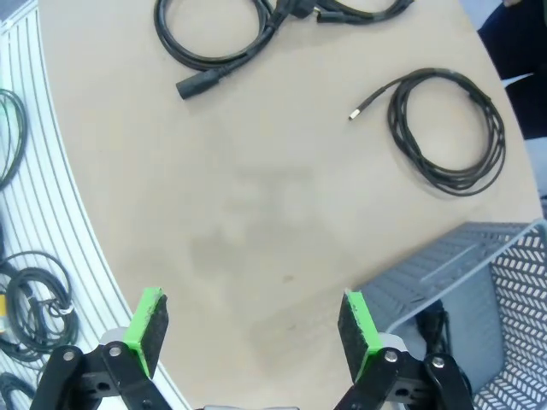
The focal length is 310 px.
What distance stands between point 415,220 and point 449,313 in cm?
13.8

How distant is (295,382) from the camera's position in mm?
350

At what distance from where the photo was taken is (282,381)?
349mm

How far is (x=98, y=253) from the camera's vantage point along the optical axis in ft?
1.558

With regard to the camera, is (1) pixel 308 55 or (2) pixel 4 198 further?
(2) pixel 4 198

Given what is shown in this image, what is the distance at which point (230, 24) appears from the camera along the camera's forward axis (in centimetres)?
32.5

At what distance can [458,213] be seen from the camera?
1.150 ft

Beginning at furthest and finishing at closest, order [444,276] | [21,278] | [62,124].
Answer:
1. [21,278]
2. [62,124]
3. [444,276]

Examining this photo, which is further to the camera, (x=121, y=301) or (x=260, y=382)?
(x=121, y=301)

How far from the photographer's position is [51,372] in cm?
6.7

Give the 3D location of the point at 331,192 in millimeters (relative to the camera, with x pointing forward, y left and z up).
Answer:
(341, -64, 22)

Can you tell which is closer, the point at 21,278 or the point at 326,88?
the point at 326,88

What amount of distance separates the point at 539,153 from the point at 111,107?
192.6 cm

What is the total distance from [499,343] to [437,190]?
27.7 centimetres

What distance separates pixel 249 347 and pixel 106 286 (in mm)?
296

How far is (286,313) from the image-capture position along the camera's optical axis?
0.345m

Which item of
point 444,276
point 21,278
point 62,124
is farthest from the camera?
point 21,278

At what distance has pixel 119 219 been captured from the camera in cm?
33.0

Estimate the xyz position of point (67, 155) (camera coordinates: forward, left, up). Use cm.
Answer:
(32.2, 25.6, 7.0)

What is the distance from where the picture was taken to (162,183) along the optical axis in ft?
1.085

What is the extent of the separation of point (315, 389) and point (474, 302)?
24.6 cm

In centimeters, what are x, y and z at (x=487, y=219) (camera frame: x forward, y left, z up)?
(35.4, -29.1, -0.9)

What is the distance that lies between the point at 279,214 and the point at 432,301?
0.183 m
